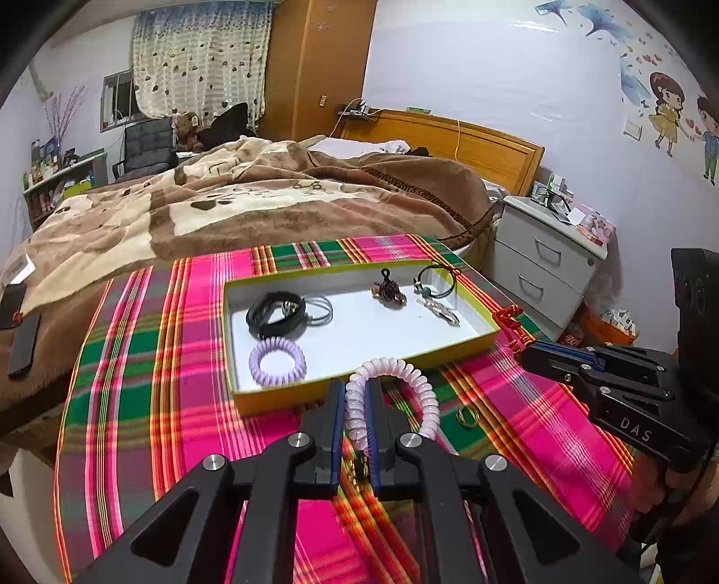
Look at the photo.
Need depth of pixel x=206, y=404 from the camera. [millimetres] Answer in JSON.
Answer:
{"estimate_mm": 199}
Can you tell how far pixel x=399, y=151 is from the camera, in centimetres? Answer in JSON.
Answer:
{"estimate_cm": 138.2}
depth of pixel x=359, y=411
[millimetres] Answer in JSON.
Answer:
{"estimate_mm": 116}
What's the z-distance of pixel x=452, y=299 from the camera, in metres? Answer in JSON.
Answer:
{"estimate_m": 0.353}
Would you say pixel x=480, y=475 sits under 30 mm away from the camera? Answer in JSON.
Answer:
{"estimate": false}
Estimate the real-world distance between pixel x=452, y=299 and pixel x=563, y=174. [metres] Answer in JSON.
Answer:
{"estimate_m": 1.164}
